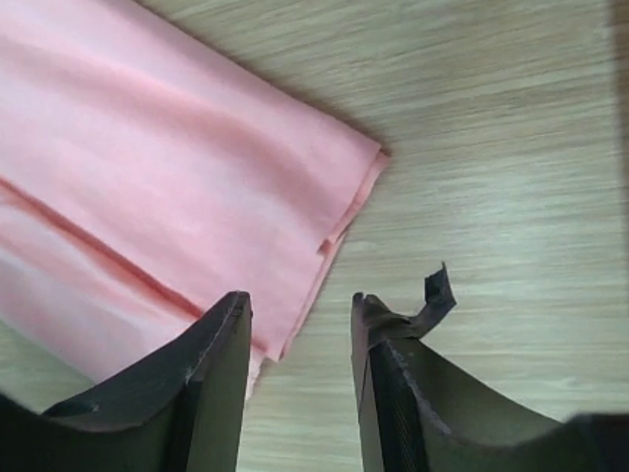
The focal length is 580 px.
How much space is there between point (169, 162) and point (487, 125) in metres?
0.141

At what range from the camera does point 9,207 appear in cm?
31.7

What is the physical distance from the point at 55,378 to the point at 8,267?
8.0 centimetres

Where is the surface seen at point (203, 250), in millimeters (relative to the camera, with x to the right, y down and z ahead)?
(-54, 7, 279)

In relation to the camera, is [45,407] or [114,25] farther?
[45,407]

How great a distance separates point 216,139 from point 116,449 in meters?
0.213

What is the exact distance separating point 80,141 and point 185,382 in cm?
22.6

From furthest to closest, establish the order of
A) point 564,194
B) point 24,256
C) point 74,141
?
point 24,256
point 74,141
point 564,194

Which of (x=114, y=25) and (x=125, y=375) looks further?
(x=114, y=25)

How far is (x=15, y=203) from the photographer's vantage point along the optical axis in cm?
31.3

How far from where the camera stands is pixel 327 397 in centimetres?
29.0

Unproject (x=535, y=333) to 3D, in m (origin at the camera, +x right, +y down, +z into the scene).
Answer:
(0.090, 0.040, 0.236)

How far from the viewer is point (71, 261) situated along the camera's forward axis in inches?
12.35

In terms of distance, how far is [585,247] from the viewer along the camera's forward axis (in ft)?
0.704

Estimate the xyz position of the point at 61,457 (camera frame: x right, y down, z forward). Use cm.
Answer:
(-2.0, 1.8, 4.6)

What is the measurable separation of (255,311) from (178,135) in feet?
0.293

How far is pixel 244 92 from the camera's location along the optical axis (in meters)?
0.239

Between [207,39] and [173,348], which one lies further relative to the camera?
[207,39]

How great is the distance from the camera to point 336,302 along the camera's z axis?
26.5 centimetres

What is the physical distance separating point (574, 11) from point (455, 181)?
0.070 metres

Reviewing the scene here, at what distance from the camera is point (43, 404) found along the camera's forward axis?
0.387 m

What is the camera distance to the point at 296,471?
1.053ft

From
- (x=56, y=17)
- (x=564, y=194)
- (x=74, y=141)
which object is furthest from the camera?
(x=74, y=141)
